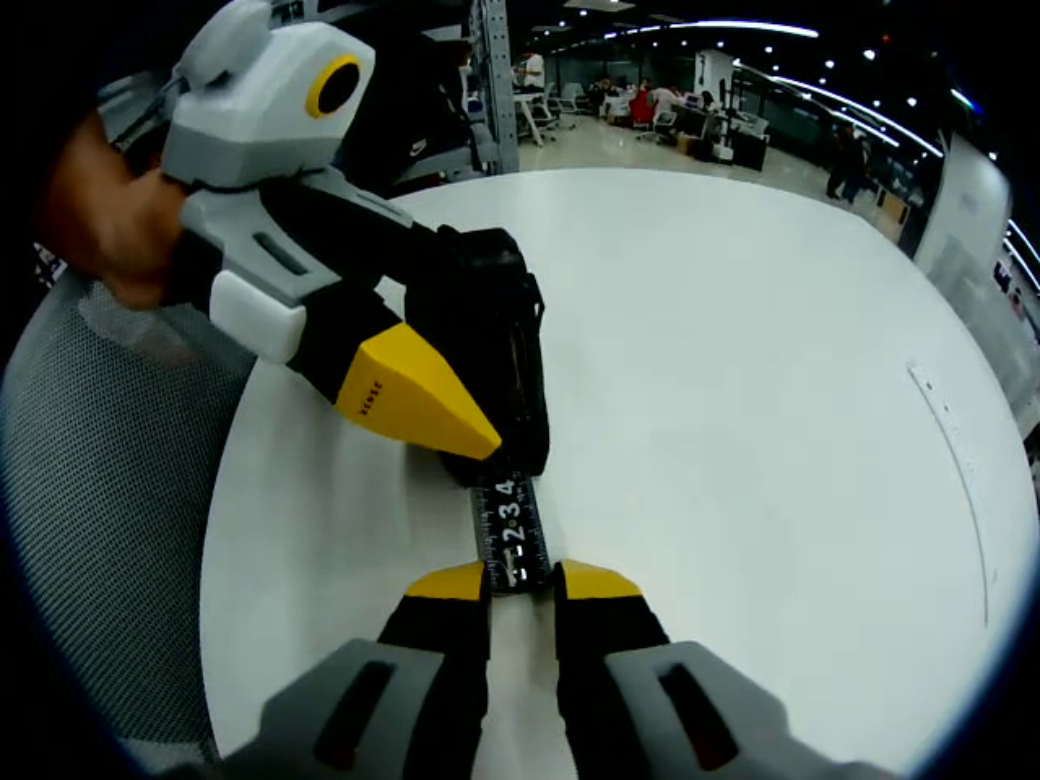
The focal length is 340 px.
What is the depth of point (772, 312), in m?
0.21
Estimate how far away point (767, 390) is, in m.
0.17
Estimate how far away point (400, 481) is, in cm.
15.1
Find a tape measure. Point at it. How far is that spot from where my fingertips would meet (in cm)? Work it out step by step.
Where the fingertips would meet: at (536, 559), depth: about 12.5 cm
Tape measure: at (511, 540), depth: about 12.0 cm
Ahead = object depth - fingertip depth = 12.0 - 12.5 = -0.5 cm
Right of the fingertips: about -1.0 cm
Down from the fingertips: about -1.1 cm
Straight-line distance = sqrt(ahead^2 + right^2 + down^2) = sqrt((-0.5)^2 + (-1.0)^2 + (-1.1)^2) = 1.6 cm
